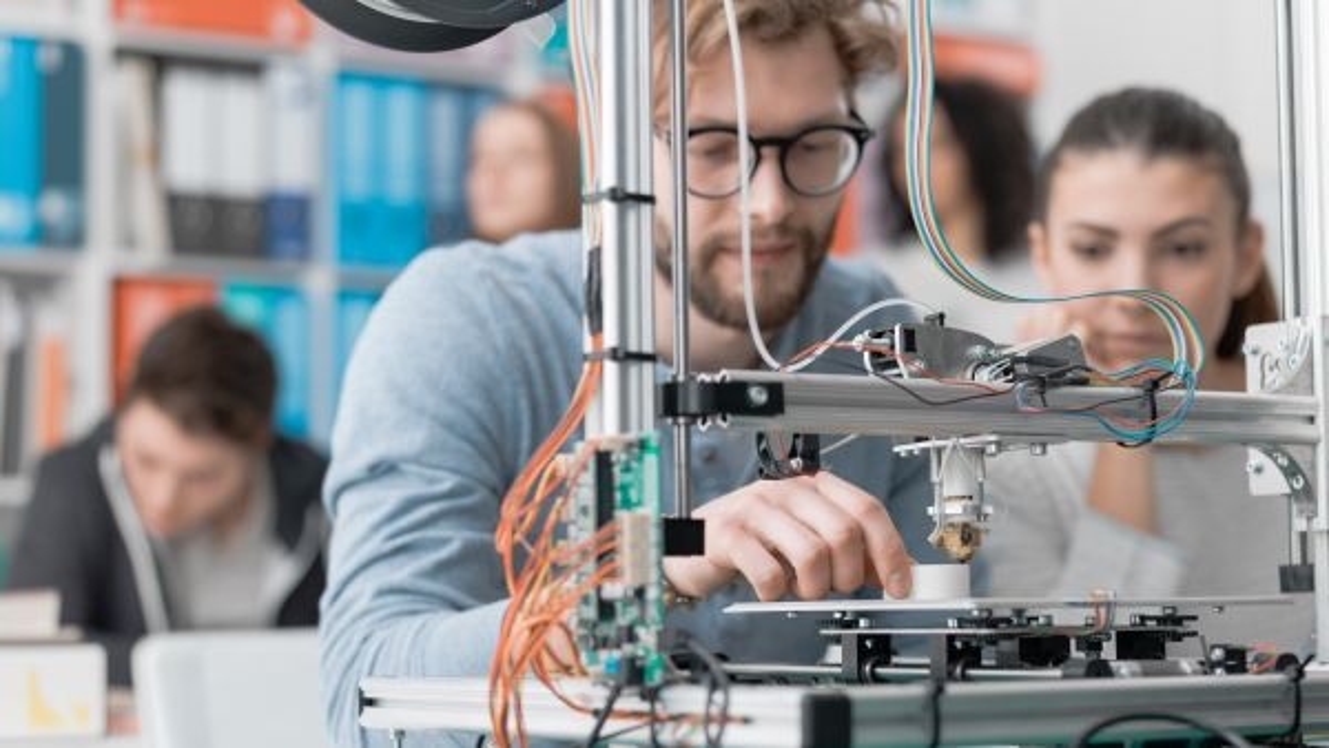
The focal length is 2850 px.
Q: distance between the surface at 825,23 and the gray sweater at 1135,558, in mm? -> 569
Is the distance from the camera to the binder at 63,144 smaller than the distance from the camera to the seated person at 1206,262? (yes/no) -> no
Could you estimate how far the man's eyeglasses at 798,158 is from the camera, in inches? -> 91.8
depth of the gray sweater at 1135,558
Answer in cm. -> 256.9
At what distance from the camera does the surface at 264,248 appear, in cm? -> 434.6
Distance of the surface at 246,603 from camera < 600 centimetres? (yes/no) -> yes
